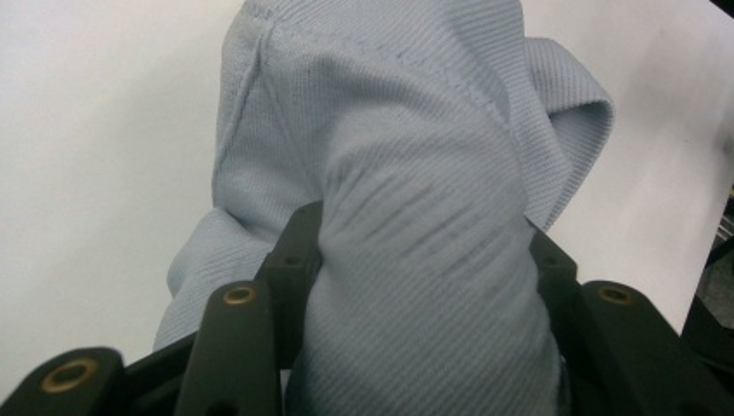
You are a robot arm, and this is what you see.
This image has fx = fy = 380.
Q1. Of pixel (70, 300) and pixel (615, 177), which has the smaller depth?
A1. pixel (70, 300)

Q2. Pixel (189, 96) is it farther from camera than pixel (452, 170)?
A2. yes

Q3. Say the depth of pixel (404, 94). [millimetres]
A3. approximately 86 mm

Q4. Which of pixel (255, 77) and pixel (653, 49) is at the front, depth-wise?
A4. pixel (255, 77)

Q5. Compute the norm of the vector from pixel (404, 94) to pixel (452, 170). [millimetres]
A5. approximately 22 mm

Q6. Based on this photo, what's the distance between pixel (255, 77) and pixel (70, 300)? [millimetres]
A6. approximately 153 mm

